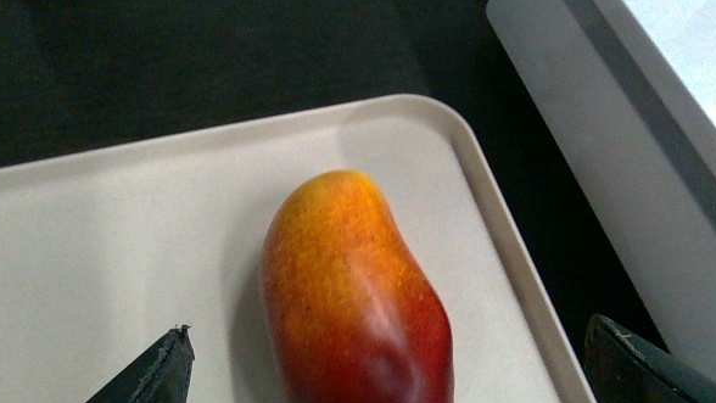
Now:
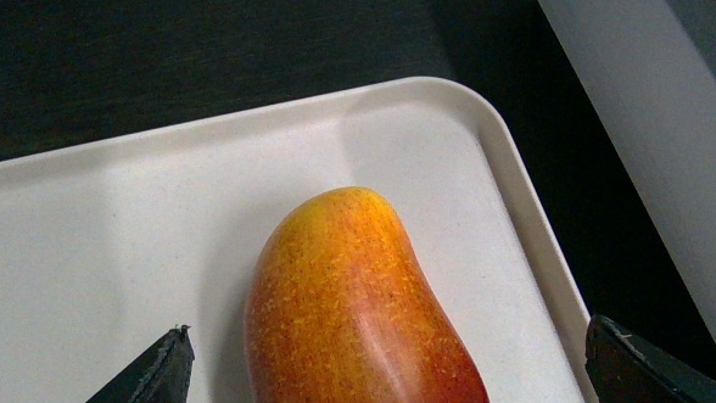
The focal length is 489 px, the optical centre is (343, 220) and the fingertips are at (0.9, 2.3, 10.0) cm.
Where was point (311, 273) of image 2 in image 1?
[312, 222]
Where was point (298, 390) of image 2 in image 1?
[301, 302]
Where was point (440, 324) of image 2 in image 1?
[411, 263]
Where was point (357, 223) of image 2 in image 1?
[348, 189]
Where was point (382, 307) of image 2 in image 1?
[366, 246]
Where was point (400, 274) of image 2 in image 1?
[380, 226]
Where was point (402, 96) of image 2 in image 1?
[389, 110]
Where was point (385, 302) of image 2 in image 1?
[368, 243]
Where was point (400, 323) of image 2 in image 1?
[379, 257]
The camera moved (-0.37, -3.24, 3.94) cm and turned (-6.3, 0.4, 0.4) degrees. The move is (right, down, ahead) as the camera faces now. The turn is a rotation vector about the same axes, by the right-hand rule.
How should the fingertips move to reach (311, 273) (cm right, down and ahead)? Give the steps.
Match in image 1: (312, 222)
Lens distortion: small
Without the rotation = (312, 222) rotated by (6.3, -0.4, -0.4) degrees = (308, 168)
Disparity in y = 168 - 273 = -105 px
Pixels from centre = 168 - 220 = -52 px
Depth = (focal length * move down - pixels from centre * move ahead) / disparity = (489 * (-3.24) - (-52) * 3.94) / (-105) = (-1584.36 - (-204.88)) / (-105) = -1379.48 / (-105) = 13.1 cm
Right of the camera = (x - centre x) * depth / focal length = (311 - 343) * 13.1 / 489 = -0.9 cm
Down from the camera = (y - centre y) * depth / focal length = (273 - 220) * 13.1 / 489 = 1.4 cm
From the fingertips = (right, down, depth) - fingertips = (-0.9, 1.4, 13.1) - (0.9, 2.3, 10.0) = (-1.8, -0.9, 3.1) cm
Between the fingers? no
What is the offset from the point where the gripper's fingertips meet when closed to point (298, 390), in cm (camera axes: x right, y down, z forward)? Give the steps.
Match in image 1: (301, 302)
Lens distortion: small
Without the rotation = (301, 302) rotated by (6.3, -0.4, -0.4) degrees = (298, 248)
Disparity in y = 248 - 390 = -142 px
Pixels from centre = 248 - 220 = 28 px
Depth = (focal length * move down - pixels from centre * move ahead) / disparity = (489 * (-3.24) - 28 * 3.94) / (-142) = (-1584.36 - 110.32) / (-142) = -1694.68 / (-142) = 11.9 cm
Right of the camera = (x - centre x) * depth / focal length = (298 - 343) * 11.9 / 489 = -1.1 cm
Down from the camera = (y - centre y) * depth / focal length = (390 - 220) * 11.9 / 489 = 4.1 cm
From the fingertips = (right, down, depth) - fingertips = (-1.1, 4.1, 11.9) - (0.9, 2.3, 10.0) = (-2.0, 1.8, 1.9) cm
Between the fingers? no
